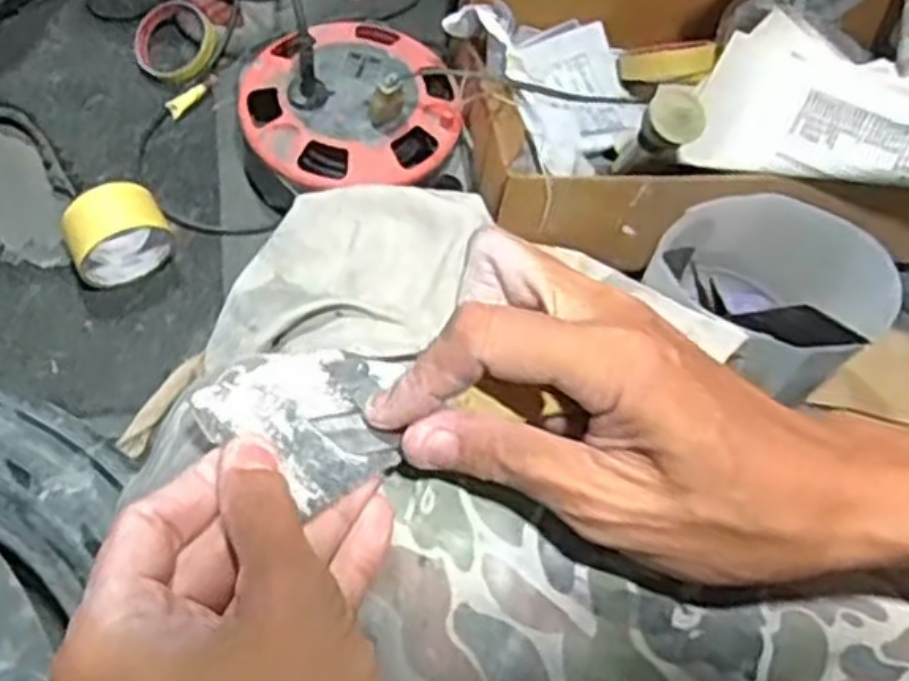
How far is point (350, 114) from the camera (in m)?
0.834
